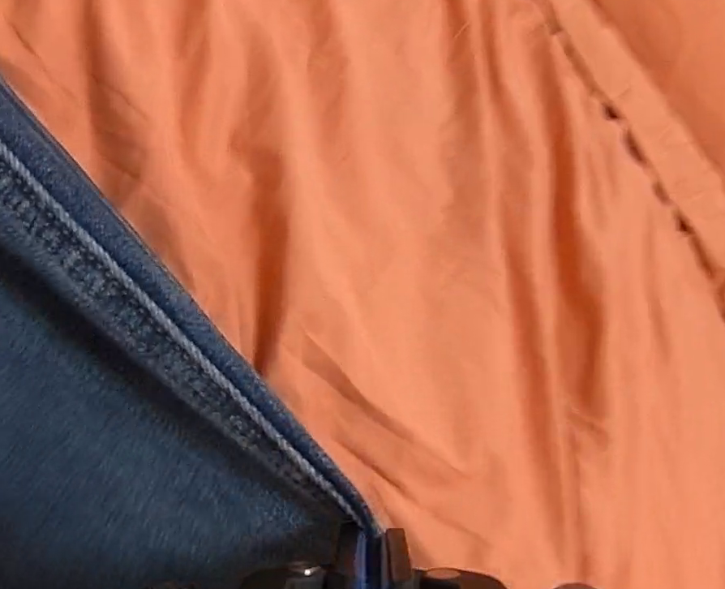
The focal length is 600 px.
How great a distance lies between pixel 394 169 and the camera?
1.150ft

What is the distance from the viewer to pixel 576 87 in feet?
1.923

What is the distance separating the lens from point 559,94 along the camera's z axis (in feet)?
1.737

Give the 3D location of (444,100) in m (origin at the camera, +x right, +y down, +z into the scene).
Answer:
(0.058, -0.142, 0.421)

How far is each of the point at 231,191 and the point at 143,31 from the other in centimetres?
10.1

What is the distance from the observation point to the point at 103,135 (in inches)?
9.54

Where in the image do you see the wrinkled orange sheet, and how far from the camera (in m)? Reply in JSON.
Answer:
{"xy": [424, 178], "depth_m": 0.366}

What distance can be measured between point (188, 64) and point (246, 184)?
2.95 inches

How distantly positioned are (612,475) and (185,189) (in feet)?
0.979

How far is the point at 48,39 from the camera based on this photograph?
0.239 m

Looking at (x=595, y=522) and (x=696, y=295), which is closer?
(x=595, y=522)

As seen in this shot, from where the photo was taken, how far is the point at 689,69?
2.466 feet

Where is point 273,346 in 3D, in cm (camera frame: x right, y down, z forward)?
(-3.6, 2.1, 24.6)

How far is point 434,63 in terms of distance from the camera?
436 mm

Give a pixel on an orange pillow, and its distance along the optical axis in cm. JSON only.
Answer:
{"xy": [692, 23], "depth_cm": 73.0}

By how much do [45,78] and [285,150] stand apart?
4.83 inches

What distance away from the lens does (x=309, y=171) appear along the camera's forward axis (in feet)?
0.976

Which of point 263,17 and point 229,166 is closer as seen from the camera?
point 229,166

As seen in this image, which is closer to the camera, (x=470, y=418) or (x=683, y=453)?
(x=470, y=418)
